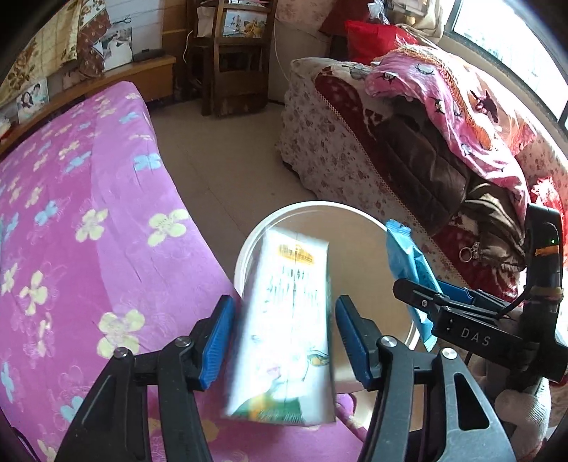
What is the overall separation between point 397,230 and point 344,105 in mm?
477

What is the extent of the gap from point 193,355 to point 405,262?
168mm

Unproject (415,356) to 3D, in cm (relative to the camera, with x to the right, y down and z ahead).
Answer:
(5.3, 4.5, 6.7)

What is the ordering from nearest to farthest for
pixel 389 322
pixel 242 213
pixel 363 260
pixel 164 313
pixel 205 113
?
1. pixel 164 313
2. pixel 389 322
3. pixel 363 260
4. pixel 242 213
5. pixel 205 113

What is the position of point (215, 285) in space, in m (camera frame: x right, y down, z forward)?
(-0.046, 0.028, 0.142)

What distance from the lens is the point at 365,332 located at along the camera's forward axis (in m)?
0.081

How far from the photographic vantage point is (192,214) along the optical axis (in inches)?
27.61

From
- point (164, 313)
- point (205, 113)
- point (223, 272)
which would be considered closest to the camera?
point (164, 313)

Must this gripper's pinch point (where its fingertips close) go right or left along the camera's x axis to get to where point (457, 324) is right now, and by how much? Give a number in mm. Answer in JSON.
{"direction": "right", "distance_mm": 104}

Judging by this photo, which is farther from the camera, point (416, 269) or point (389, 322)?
point (389, 322)

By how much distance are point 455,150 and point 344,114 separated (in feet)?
1.002

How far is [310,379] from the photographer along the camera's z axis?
0.079m

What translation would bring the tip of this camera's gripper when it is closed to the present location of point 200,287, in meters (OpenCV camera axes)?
(-0.056, -0.006, 0.007)

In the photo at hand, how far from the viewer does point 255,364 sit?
0.081 metres

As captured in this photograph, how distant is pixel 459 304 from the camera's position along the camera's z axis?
114 mm

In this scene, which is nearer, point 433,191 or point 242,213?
point 433,191

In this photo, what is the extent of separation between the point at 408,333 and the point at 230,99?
1.325 meters

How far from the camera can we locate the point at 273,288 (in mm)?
102

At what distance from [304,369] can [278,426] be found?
0.195 feet

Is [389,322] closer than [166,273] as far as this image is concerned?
No

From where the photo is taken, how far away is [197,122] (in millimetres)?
1058

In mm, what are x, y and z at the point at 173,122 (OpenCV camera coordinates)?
(-652, -725, 1027)

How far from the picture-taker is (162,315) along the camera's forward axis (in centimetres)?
12.1

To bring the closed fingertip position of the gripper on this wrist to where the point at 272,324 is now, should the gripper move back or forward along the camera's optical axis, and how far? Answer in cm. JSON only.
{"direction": "back", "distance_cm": 3.9}

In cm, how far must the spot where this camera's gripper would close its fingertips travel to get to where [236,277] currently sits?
11.6

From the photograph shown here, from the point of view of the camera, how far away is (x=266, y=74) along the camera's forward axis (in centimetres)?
103.2

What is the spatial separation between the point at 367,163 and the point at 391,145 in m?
0.115
